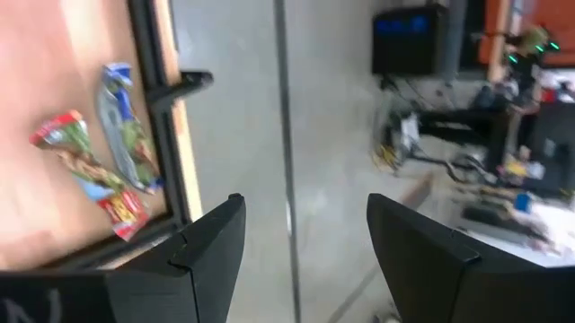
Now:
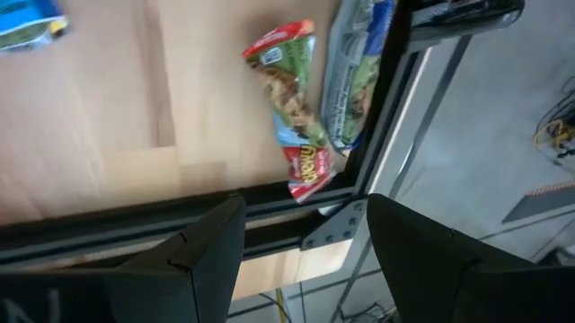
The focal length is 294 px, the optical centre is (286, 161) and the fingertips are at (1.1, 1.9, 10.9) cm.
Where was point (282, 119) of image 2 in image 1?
[81, 177]
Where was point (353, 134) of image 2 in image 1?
[147, 175]
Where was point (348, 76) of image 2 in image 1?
[121, 138]
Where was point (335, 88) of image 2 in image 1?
[120, 148]
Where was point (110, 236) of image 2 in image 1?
out of view
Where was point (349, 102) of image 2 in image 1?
[130, 154]
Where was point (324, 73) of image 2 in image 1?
[108, 141]
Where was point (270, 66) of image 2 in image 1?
[56, 144]
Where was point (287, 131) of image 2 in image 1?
[93, 187]
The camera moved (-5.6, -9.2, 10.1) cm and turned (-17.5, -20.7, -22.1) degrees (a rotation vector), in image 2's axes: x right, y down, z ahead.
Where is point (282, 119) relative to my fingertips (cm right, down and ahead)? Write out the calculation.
Match in image 1: (81, 177)
Lens distortion: small
Without the rotation = (81, 177) rotated by (17.5, 20.7, 22.1) degrees = (227, 39)
Shift in y = 39 - 119 = -80 px
Pixels from centre = 39 - 161 = -122 px
Depth = (focal length * move down - pixels from centre * move ahead) / shift = (294 * (-9.2) - (-122) * 10.1) / (-80) = (-2704.8 - (-1232.2)) / (-80) = -1472.6 / (-80) = 18.4 cm
Right of the camera = (x - centre x) * depth / focal length = (282 - 286) * 18.4 / 294 = -0.3 cm
Down from the camera = (y - centre y) * depth / focal length = (119 - 161) * 18.4 / 294 = -2.6 cm
Offset = (right, down, depth) - fingertips = (-0.3, -2.6, 18.4) - (1.1, 1.9, 10.9) = (-1.4, -4.5, 7.5) cm
Between the fingers? no
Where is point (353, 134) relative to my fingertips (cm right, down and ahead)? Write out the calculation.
Match in image 1: (147, 175)
Lens distortion: small
Without the rotation = (147, 175) rotated by (17.5, 20.7, 22.1) degrees = (278, 56)
Shift in y = 56 - 134 = -78 px
Pixels from centre = 56 - 161 = -105 px
Depth = (focal length * move down - pixels from centre * move ahead) / shift = (294 * (-9.2) - (-105) * 10.1) / (-78) = (-2704.8 - (-1060.5)) / (-78) = -1644.3 / (-78) = 21.1 cm
Right of the camera = (x - centre x) * depth / focal length = (353 - 286) * 21.1 / 294 = 4.8 cm
Down from the camera = (y - centre y) * depth / focal length = (134 - 161) * 21.1 / 294 = -1.9 cm
Offset = (right, down, depth) - fingertips = (4.8, -1.9, 21.1) - (1.1, 1.9, 10.9) = (3.7, -3.8, 10.2) cm
Between the fingers? no
